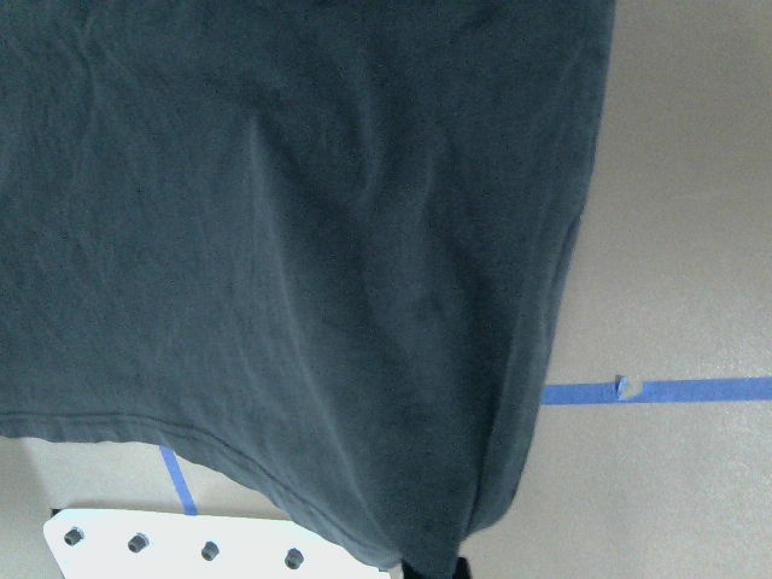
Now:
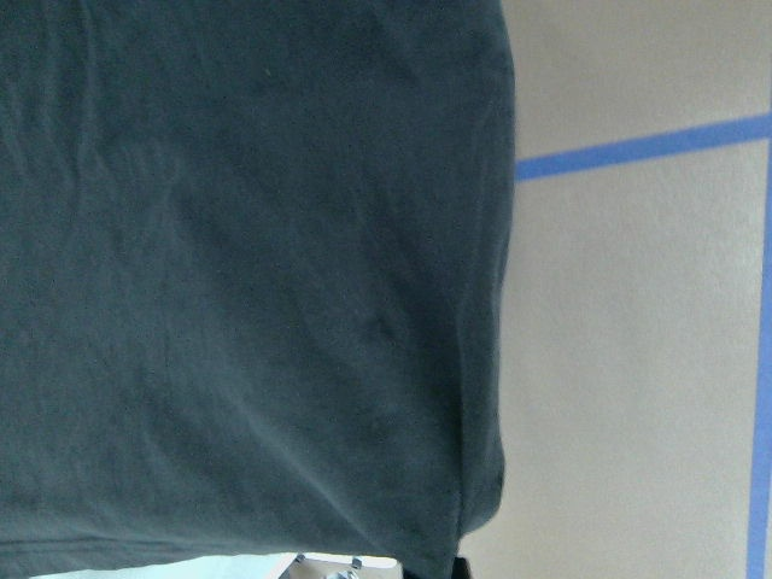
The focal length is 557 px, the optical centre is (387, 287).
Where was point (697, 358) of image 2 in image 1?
out of view
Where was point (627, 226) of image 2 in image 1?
out of view
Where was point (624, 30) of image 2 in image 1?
out of view
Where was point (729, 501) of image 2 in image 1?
out of view
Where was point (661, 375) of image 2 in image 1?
out of view
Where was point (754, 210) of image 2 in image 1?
out of view
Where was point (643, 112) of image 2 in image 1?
out of view
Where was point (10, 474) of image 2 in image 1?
out of view
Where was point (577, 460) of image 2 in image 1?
out of view
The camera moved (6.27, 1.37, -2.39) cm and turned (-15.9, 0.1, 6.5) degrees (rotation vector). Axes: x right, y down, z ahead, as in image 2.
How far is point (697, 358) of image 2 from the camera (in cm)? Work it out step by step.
Match in image 1: out of view, so can't triangulate
Depth by eye: about 28.2 cm
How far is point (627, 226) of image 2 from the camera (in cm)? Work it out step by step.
Match in image 1: out of view, so can't triangulate
Depth by eye: about 25.0 cm
